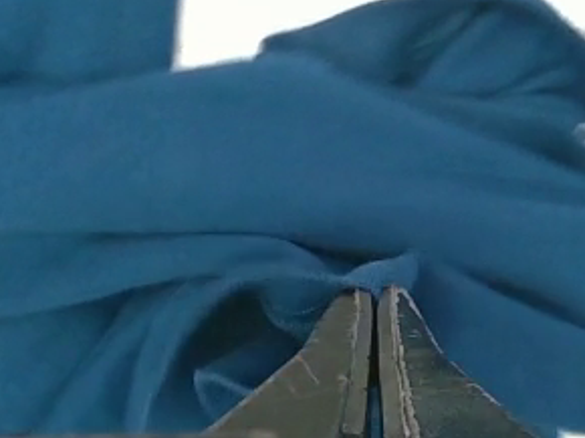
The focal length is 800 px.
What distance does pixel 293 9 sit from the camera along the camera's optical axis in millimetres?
233

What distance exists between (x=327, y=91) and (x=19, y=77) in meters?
0.097

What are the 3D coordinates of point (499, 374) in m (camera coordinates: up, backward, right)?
(-0.042, -0.210, 0.056)

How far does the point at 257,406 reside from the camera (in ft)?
0.296

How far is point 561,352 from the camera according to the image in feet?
0.680

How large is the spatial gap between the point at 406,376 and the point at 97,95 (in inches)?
5.75

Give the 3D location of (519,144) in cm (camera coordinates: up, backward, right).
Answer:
(2.0, -21.3, 6.2)

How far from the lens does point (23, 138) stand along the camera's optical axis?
21.8cm

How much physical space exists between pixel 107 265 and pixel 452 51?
0.112 m

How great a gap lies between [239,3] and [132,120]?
5.0cm

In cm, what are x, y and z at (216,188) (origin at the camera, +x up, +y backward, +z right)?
(0.8, -21.3, -1.9)

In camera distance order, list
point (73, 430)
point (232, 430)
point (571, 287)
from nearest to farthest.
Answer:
point (232, 430), point (571, 287), point (73, 430)

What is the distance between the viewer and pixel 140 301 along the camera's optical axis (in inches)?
9.30

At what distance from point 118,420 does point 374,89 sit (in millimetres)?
116

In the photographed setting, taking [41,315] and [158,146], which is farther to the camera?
[41,315]

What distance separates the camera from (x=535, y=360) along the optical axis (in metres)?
0.208

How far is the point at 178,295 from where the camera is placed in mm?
228

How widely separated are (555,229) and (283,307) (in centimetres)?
7.6

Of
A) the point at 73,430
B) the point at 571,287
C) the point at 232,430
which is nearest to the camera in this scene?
the point at 232,430

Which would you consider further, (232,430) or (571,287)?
(571,287)

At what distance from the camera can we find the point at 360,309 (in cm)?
13.0

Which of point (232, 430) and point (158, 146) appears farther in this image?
point (158, 146)

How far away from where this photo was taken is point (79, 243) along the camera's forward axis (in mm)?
225
